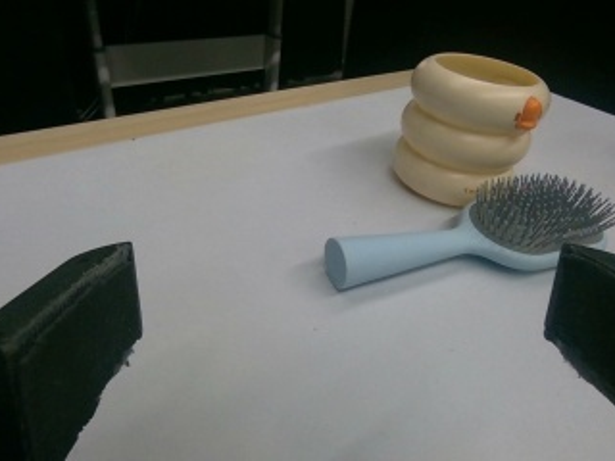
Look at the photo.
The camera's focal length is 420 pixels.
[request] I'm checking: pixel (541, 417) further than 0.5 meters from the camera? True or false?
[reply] false
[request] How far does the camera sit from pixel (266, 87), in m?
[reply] 2.003
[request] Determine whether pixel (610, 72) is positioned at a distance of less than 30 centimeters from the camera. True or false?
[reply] false
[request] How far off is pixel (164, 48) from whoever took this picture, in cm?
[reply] 163.1
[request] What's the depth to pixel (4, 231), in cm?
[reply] 25.8
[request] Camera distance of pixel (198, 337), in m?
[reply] 0.215
